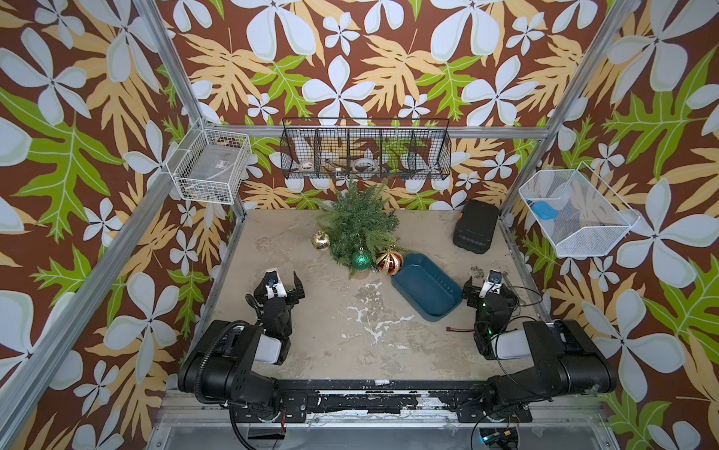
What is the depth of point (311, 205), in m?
1.246
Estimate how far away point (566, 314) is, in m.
0.893
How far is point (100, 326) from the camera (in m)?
0.578
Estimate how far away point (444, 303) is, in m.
0.898
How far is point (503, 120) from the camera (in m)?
0.945
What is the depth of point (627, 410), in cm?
68.1
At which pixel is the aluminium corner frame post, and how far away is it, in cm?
(152, 193), 70.7 cm
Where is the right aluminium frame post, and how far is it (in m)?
(613, 24), 0.716 m
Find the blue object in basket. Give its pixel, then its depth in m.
(543, 210), 0.877 m
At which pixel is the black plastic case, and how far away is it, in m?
(475, 224), 1.150 m
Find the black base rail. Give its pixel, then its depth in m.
(299, 401), 0.763 m
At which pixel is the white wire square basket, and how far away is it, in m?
(211, 165), 0.875 m
